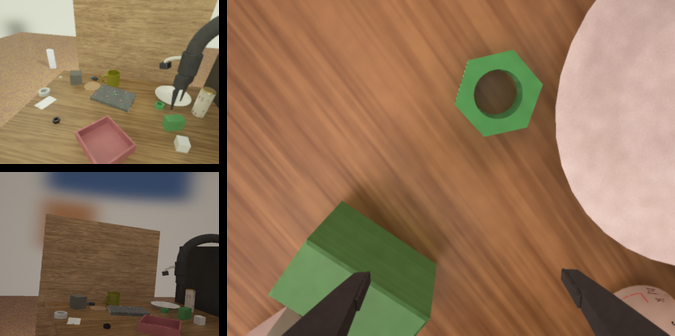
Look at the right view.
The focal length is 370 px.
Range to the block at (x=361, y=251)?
About 18.8 cm.
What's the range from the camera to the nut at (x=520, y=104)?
About 18.3 cm.
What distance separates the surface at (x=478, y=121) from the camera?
About 18.6 cm.
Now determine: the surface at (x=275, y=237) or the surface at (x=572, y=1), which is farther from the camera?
The surface at (x=275, y=237).
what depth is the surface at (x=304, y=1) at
About 19.2 cm.
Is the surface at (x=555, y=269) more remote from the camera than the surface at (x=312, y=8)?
Yes.
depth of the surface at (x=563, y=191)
About 21.5 cm.
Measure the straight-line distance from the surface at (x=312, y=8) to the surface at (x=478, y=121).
About 10.6 cm.
